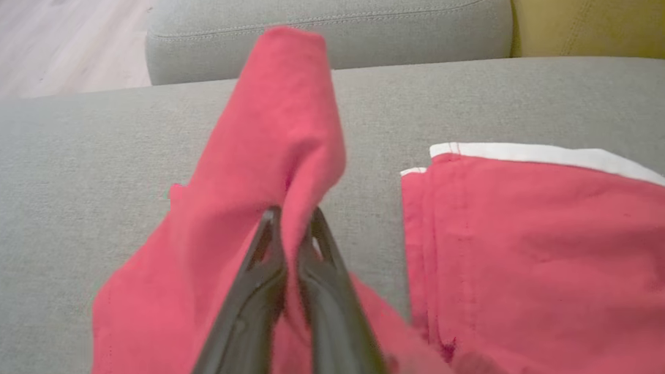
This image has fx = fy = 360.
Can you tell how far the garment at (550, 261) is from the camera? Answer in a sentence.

Along the camera's viewing axis, the garment at (550, 261) is 18.9 cm out.

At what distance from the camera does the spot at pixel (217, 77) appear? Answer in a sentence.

The spot at pixel (217, 77) appears at a camera distance of 54.1 cm.

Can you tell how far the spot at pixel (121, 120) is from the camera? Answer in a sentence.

The range from the camera to the spot at pixel (121, 120) is 35.7 cm.

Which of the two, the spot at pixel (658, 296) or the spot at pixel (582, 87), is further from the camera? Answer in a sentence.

Between the spot at pixel (658, 296) and the spot at pixel (582, 87), the one lying at greater depth is the spot at pixel (582, 87).

